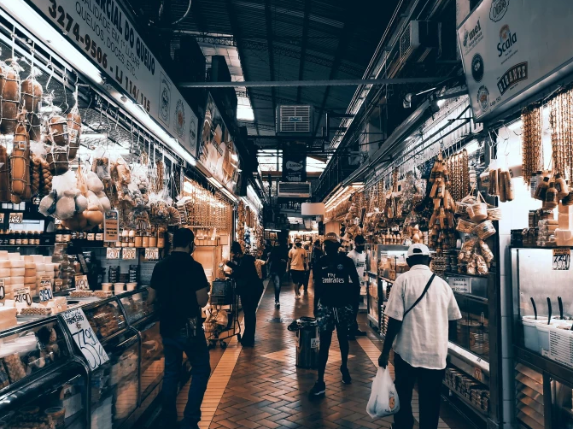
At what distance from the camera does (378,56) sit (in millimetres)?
7173

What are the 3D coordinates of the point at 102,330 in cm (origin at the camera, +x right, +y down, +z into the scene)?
(-147, 92, 362)

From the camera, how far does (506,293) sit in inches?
164

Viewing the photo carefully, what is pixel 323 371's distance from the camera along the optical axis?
206 inches

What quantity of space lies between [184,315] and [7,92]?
2.43 meters

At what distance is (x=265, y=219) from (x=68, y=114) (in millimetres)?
28944

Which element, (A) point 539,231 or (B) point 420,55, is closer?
(A) point 539,231

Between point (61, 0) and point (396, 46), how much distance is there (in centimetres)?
474

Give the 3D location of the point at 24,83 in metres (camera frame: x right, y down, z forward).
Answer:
(-1.48, -0.74, 2.59)

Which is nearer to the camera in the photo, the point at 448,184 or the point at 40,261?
the point at 40,261

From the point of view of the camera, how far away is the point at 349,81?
4.99 meters

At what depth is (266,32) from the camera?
8.05 m

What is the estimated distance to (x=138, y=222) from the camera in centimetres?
490

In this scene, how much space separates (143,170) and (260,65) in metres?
5.83

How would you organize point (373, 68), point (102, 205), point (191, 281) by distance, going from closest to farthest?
point (102, 205), point (191, 281), point (373, 68)

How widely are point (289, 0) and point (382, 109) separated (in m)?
3.99

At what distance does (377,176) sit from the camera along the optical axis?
9.88 m

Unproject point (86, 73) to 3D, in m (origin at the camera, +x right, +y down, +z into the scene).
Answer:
(-1.36, -0.95, 3.12)

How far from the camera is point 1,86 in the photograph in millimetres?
2306

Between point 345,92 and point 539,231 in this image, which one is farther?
point 345,92

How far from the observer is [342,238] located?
14016 mm

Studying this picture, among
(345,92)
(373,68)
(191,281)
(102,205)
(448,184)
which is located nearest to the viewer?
(102,205)

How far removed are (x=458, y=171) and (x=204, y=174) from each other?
4.34m
